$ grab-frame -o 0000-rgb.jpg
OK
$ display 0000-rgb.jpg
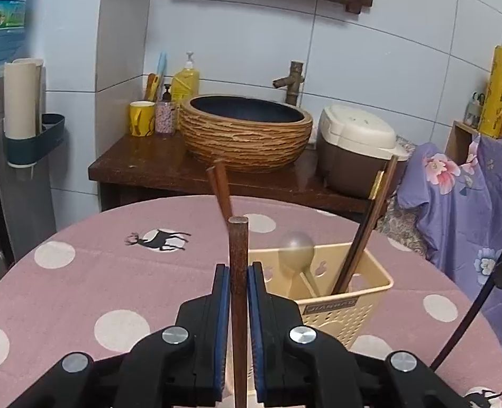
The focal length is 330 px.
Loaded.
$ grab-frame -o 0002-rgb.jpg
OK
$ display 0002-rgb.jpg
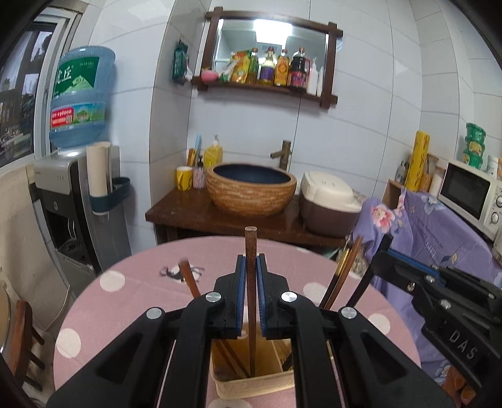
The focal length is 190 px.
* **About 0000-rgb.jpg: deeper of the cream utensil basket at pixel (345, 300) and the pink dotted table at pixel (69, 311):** pink dotted table
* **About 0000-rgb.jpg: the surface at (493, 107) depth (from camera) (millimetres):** 924
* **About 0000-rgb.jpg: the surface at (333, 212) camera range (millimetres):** 815
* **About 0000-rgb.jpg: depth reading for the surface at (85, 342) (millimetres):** 325
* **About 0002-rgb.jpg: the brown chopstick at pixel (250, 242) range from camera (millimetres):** 115
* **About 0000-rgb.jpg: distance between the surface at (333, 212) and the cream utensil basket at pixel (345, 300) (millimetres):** 576
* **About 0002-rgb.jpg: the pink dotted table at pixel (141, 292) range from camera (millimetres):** 346
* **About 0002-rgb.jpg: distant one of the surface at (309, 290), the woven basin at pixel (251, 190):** woven basin at pixel (251, 190)
